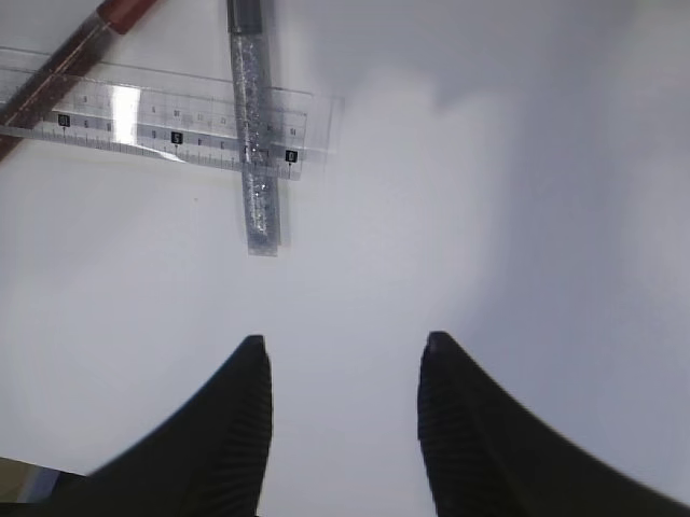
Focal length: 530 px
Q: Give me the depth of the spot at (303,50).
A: The spot at (303,50) sits about 22.4 centimetres away.
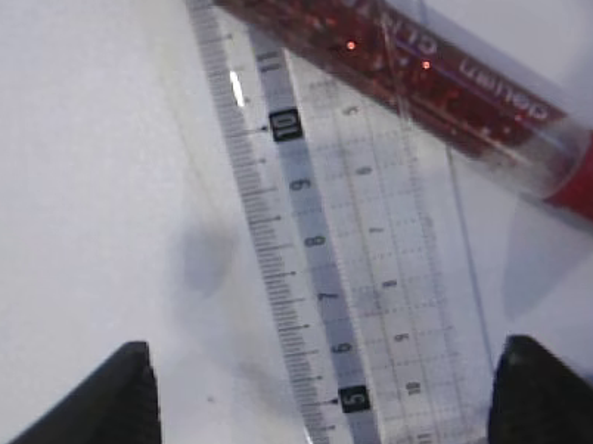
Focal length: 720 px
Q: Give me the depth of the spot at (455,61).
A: The spot at (455,61) sits about 11.4 centimetres away.
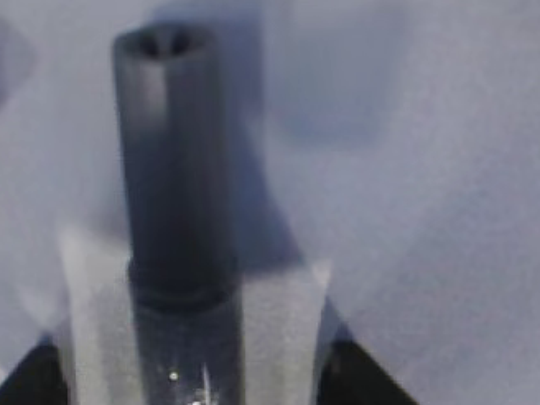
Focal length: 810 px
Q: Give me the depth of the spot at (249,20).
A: The spot at (249,20) sits about 9.1 centimetres away.
